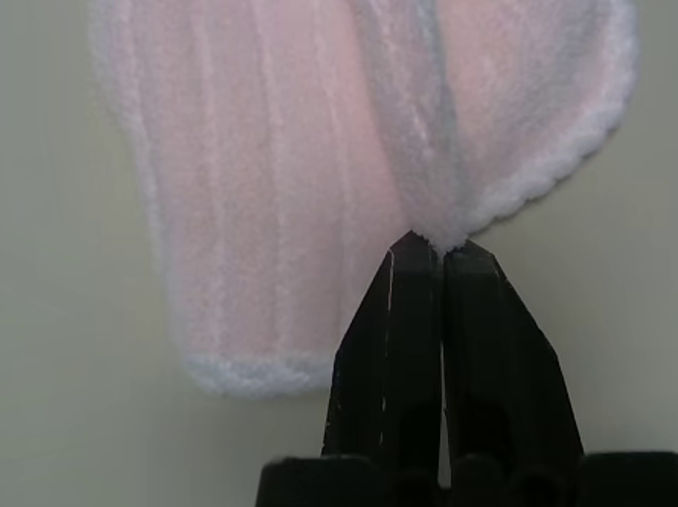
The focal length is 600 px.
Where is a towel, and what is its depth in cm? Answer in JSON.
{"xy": [364, 43], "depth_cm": 14.9}
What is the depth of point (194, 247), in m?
0.145
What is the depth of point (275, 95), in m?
0.147
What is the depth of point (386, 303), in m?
0.104
